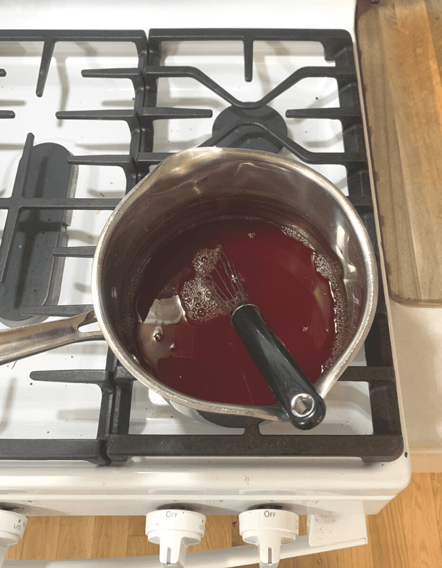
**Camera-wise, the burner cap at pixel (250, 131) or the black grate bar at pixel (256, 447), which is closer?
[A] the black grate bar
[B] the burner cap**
[A]

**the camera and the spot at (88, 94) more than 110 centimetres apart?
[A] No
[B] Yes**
[A]

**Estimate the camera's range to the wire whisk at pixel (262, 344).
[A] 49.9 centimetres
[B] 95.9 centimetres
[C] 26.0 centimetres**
[A]

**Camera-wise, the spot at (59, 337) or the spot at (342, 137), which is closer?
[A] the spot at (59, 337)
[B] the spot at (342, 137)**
[A]

